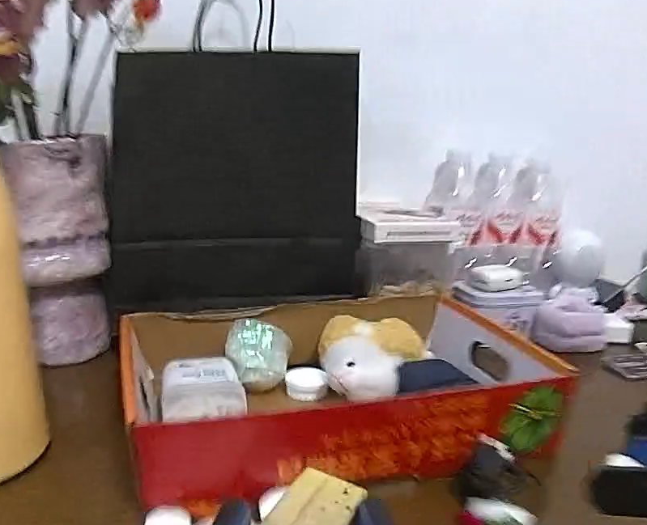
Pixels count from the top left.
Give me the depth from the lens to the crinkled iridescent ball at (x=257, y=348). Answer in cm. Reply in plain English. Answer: The crinkled iridescent ball at (x=257, y=348) has a depth from the camera of 51.5 centimeters.
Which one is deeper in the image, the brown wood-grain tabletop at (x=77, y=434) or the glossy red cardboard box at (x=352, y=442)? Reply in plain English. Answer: Of the glossy red cardboard box at (x=352, y=442) and the brown wood-grain tabletop at (x=77, y=434), the one with the larger depth is the brown wood-grain tabletop.
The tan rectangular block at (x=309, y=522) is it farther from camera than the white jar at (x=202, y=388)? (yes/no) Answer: No.
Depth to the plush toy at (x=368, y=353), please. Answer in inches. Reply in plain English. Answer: The range from the camera to the plush toy at (x=368, y=353) is 20.1 inches.
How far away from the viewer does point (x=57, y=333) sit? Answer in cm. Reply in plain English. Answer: Along the camera's viewing axis, point (x=57, y=333) is 57.7 centimeters out.
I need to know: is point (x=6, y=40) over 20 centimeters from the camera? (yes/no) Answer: Yes.
